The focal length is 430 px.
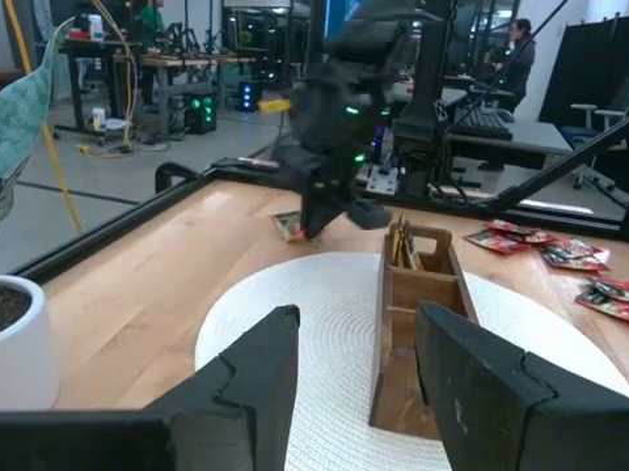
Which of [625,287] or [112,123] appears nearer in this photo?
[625,287]

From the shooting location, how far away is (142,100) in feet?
12.35

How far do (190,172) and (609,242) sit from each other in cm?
69.6

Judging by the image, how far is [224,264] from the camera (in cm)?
49.5

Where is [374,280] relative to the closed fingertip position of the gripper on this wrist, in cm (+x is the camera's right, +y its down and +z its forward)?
(5.8, 3.2, 37.9)

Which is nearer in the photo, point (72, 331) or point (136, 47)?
point (72, 331)

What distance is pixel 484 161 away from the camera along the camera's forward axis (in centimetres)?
90.5

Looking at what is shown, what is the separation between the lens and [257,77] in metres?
4.32

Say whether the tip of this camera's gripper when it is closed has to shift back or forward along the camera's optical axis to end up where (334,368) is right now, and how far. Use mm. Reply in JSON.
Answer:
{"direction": "forward", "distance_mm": 237}

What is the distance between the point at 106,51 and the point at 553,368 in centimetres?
413.5

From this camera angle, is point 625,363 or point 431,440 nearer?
point 431,440

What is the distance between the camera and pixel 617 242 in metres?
0.66

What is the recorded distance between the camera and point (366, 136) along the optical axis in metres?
0.49

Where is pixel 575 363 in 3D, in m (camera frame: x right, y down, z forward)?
(0.234, 0.114, 0.375)

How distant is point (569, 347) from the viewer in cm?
39.8

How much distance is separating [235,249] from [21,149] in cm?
31.5

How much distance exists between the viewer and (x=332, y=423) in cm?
29.5

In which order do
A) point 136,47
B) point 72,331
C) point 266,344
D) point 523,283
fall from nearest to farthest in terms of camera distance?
point 266,344 → point 72,331 → point 523,283 → point 136,47

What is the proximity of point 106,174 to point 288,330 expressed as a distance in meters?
3.19

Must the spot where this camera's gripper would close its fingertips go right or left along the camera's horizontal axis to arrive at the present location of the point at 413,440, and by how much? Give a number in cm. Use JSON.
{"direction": "right", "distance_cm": 5.7}

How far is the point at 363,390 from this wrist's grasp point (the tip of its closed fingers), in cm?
24.1

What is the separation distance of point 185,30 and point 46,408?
4024mm

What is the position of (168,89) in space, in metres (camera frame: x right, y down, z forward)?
(-1.269, -1.267, 3.681)

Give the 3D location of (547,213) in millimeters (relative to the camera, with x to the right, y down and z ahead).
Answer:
(393, -37, 714)

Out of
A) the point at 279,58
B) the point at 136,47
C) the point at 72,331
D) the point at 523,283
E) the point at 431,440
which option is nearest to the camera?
the point at 431,440

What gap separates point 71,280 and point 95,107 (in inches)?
151.09

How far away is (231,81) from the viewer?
4356 mm
